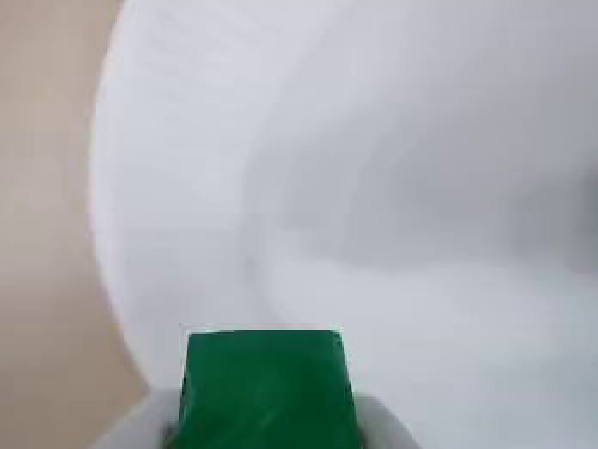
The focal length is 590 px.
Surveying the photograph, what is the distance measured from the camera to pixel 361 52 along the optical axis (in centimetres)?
9.7

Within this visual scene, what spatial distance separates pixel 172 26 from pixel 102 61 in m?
0.017

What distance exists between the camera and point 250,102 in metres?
0.101

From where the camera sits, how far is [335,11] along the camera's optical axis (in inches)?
3.73

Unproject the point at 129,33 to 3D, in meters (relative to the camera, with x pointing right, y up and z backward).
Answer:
(-0.028, 0.033, -0.097)

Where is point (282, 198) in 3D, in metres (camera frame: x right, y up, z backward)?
(-0.003, 0.005, -0.107)

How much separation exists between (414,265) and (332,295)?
1.6 cm

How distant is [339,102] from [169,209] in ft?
0.119

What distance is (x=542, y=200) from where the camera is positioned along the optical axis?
106 mm

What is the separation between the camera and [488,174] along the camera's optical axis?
104mm

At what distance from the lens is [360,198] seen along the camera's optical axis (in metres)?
0.107

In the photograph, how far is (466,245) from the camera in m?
0.110

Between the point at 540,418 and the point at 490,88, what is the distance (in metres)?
0.064

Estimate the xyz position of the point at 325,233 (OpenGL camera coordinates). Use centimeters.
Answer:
(0.5, -0.1, -11.0)

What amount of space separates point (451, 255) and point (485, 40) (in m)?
0.036

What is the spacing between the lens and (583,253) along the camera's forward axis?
0.359 feet

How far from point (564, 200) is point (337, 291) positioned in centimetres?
4.0

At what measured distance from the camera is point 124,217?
0.364 feet
